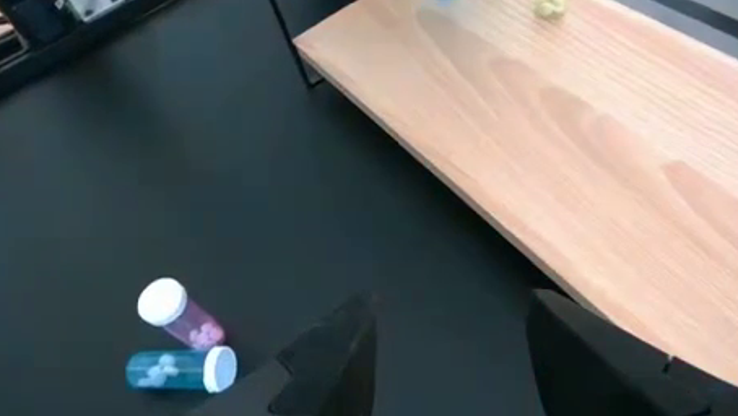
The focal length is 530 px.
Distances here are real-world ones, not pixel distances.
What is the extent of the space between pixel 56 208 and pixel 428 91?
321mm

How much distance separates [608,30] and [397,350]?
0.871 feet

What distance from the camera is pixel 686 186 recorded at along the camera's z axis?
0.280m

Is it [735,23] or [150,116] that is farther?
[735,23]

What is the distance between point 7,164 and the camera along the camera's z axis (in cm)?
49.4

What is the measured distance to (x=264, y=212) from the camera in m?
0.396

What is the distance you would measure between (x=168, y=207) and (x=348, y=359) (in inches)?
14.94

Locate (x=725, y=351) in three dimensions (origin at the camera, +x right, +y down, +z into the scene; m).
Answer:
(0.163, 0.066, 0.226)

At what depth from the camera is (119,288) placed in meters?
0.386

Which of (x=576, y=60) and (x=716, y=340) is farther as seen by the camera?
(x=576, y=60)

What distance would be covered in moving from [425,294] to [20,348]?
0.284 metres

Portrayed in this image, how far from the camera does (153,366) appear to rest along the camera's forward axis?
32.3 cm

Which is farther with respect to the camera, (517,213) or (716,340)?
(517,213)

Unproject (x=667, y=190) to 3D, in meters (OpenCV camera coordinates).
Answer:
(0.166, -0.009, 0.281)

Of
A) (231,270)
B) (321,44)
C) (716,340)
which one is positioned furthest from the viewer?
(321,44)

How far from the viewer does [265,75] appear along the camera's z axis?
1.602ft

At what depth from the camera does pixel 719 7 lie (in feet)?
5.256

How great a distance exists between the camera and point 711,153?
0.943 ft

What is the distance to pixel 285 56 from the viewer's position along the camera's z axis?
0.498 metres

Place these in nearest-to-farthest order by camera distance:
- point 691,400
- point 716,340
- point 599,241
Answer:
point 691,400 → point 716,340 → point 599,241

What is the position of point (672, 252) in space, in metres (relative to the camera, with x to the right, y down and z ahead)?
(0.156, 0.023, 0.260)

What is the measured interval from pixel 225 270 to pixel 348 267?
90 mm

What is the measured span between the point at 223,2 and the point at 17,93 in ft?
0.754
